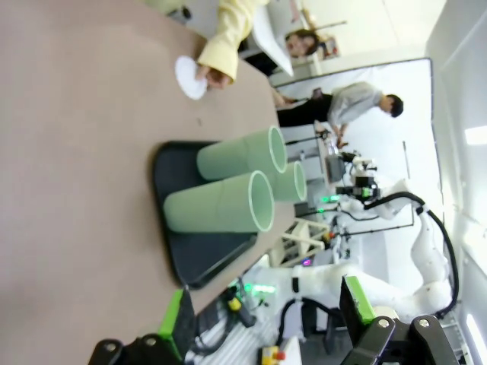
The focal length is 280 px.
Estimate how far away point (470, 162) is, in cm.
294.2
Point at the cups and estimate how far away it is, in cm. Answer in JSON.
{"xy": [221, 201], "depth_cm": 37.6}
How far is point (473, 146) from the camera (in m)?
2.79
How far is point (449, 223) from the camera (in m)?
3.78
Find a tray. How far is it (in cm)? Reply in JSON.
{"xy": [199, 257], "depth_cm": 50.0}
